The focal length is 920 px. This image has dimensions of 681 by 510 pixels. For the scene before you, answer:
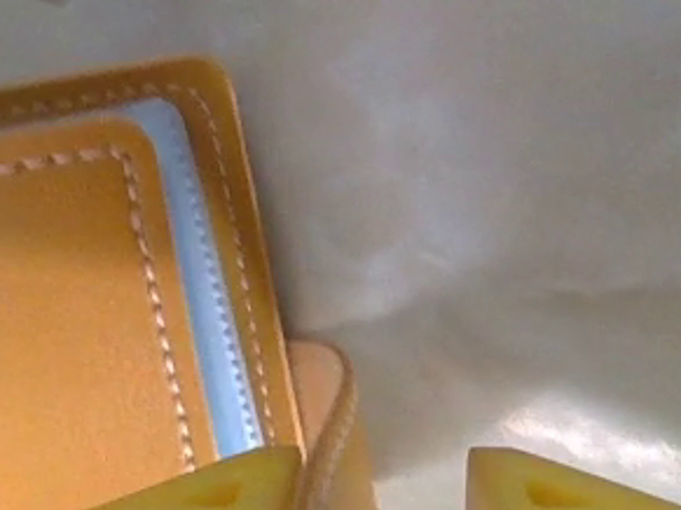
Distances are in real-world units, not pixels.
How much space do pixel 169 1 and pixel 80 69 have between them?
1.9cm

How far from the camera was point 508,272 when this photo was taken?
0.109 meters

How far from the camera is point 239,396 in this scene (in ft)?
0.350

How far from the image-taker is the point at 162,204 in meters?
0.099

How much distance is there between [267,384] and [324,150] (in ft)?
0.096

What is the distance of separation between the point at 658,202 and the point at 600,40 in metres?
0.019

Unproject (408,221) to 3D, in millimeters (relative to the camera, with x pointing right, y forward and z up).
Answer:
(8, 113, 4)

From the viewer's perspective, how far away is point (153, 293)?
0.103 meters

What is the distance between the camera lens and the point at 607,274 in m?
0.103

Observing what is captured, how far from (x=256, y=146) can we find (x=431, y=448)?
0.045 m

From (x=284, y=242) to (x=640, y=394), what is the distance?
48mm

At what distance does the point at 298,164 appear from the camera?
0.118 m

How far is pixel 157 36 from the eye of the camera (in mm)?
123

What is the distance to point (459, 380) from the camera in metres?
0.116

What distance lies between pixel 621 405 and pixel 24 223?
0.069 meters

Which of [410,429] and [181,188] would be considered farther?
[410,429]

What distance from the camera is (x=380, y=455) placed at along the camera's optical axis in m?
0.125

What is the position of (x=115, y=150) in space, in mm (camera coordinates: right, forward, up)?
(-23, 96, 11)

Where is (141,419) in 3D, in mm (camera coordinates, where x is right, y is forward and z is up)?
(-22, 109, -18)

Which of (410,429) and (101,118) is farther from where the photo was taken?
(410,429)
